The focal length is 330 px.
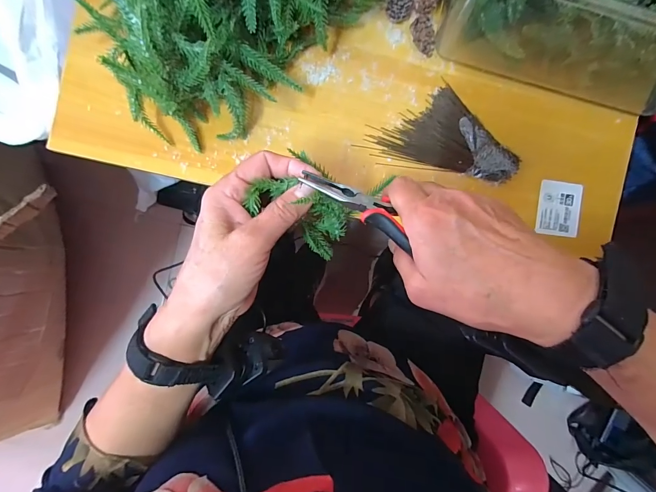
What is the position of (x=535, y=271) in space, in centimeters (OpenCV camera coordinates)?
(10.5, 1.2, 16.4)

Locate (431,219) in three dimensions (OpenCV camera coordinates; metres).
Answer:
(0.062, -0.016, 0.196)

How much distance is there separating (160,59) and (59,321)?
64.4cm

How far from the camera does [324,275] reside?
2.674 ft

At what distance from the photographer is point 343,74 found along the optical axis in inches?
13.51

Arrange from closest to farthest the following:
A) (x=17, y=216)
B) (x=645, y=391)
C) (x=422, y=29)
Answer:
(x=645, y=391)
(x=422, y=29)
(x=17, y=216)

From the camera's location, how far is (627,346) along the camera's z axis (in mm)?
146

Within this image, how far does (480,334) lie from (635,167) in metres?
0.551

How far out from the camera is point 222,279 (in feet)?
0.667

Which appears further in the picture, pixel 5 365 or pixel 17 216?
pixel 5 365

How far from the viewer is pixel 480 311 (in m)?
0.176

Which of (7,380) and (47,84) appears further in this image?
(7,380)

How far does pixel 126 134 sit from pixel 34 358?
510 millimetres

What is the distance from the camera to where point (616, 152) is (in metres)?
0.361

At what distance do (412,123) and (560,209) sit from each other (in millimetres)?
192

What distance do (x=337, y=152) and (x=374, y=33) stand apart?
12.8 cm

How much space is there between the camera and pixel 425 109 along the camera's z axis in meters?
0.345

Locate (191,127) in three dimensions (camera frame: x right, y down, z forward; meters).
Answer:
(-0.133, -0.117, 0.330)

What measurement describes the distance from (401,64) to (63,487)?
1.528 ft

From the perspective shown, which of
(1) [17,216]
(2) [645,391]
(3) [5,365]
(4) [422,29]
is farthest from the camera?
(3) [5,365]

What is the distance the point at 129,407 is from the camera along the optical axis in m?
0.242

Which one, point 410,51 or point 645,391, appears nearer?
point 645,391

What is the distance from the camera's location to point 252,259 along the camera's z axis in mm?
207
